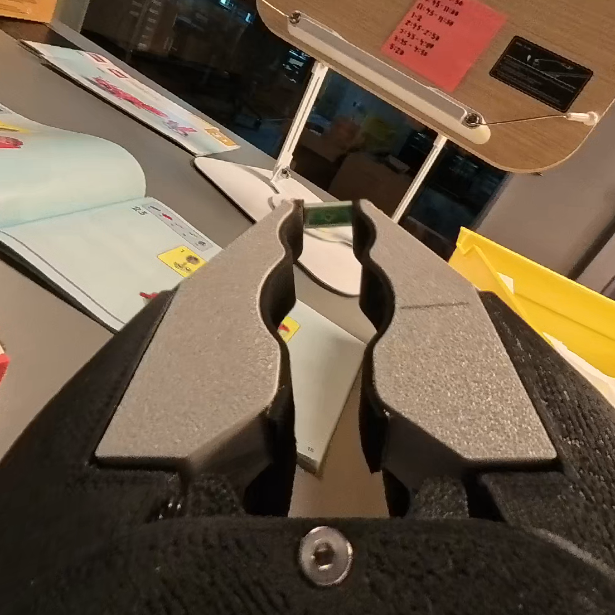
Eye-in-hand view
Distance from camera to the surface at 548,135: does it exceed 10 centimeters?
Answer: yes
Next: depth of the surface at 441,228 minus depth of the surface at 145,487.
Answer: 404.4 centimeters.
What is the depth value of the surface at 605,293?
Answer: 362.6 centimeters.
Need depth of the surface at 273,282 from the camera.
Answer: I'd estimate 10.1 centimeters.
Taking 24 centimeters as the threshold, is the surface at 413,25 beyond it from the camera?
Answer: yes
